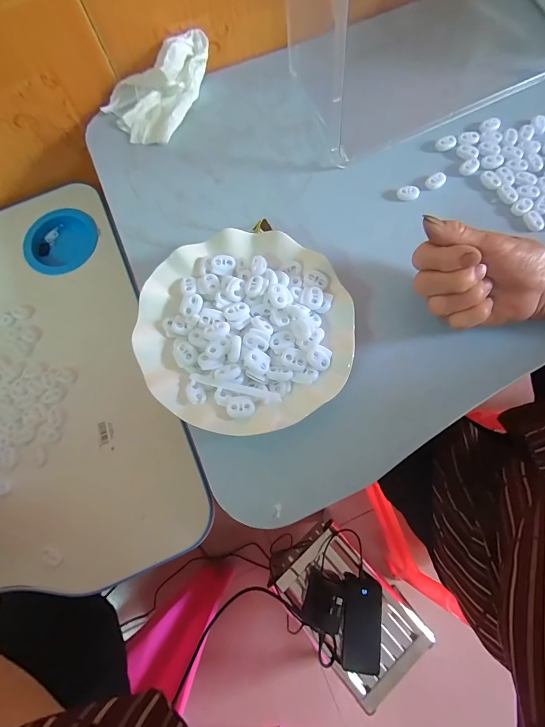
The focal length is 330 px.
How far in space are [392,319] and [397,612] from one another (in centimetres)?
71.6

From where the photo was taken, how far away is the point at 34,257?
0.410 m

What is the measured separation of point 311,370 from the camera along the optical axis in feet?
0.875

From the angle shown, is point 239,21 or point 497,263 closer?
point 497,263

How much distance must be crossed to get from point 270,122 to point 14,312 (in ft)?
1.218

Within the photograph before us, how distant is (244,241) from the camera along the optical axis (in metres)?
0.305

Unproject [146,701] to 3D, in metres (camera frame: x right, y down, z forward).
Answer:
(-0.076, 0.203, 0.196)

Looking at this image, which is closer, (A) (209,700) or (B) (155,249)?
(B) (155,249)

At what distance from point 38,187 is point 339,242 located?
0.406 meters

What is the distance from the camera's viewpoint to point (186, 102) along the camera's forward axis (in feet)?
1.232

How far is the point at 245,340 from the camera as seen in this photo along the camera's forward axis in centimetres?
26.6

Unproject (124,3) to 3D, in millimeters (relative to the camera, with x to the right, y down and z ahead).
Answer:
(-143, -348, 316)

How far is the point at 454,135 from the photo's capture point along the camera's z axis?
354 mm

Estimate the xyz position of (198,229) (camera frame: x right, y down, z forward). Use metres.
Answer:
(-0.075, -0.136, 0.330)

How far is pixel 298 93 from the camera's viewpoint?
0.375 meters

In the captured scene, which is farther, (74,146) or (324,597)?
(324,597)

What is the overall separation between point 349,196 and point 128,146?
0.249 m

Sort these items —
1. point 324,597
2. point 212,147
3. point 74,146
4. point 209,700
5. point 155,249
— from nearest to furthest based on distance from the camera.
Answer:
point 155,249, point 212,147, point 74,146, point 324,597, point 209,700

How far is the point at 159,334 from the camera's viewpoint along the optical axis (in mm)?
281

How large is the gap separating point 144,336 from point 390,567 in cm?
94.6

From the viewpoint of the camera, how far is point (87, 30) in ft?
1.054

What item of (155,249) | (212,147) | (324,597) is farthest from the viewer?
(324,597)

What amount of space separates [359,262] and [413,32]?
0.339 metres
